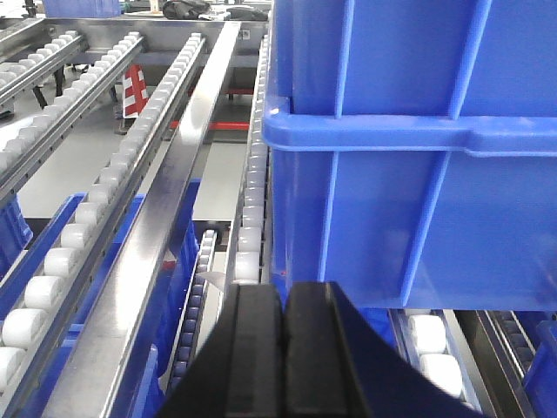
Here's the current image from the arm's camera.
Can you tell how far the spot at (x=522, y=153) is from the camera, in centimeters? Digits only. 23.7
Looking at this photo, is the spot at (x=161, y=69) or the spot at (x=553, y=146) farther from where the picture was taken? spot at (x=161, y=69)
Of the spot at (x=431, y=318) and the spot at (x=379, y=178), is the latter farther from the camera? No.
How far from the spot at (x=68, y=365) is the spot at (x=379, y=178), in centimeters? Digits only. 22.8
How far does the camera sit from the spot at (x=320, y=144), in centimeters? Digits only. 23.9
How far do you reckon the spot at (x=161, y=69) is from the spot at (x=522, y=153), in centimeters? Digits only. 102.9
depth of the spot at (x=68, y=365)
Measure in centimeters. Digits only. 27.1
